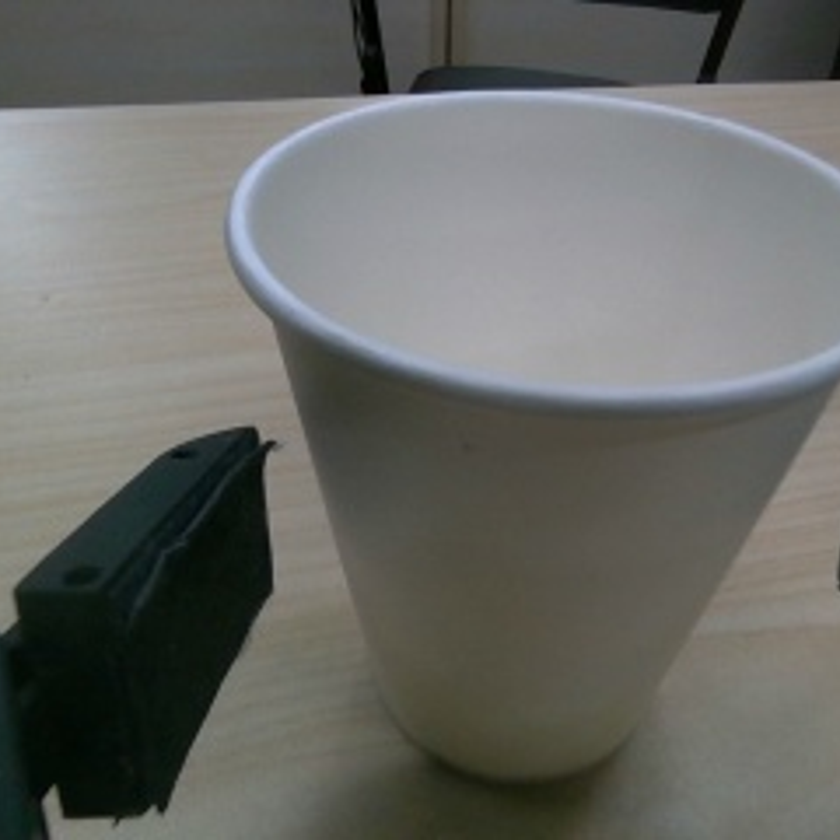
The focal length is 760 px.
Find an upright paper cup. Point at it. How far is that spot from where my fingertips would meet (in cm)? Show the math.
Where the fingertips would meet: at (548, 470), depth ≈ 11.4 cm
Upright paper cup: at (565, 404), depth ≈ 5.5 cm
Forward = object depth - fingertip depth = 5.5 - 11.4 = -5.9 cm
Right of the fingertips ≈ -0.4 cm
Down from the fingertips ≈ -0.9 cm
Straight-line distance = √(forward² + right² + down²) = √((-5.9)² + (-0.4)² + (-0.9)²) = 6.0 cm
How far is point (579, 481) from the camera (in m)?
0.065
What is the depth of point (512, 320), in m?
0.129
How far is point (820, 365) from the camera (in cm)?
6.8
